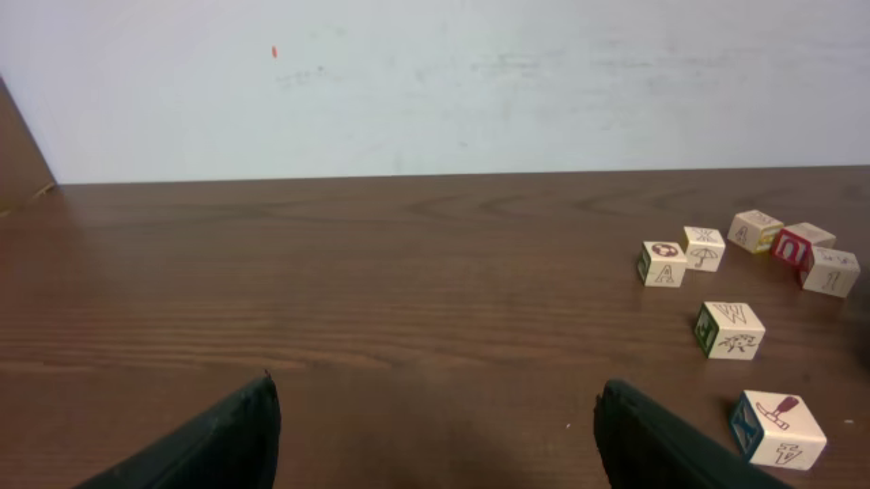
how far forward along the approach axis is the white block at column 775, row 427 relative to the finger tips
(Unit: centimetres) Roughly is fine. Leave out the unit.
10

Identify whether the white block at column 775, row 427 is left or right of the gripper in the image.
right

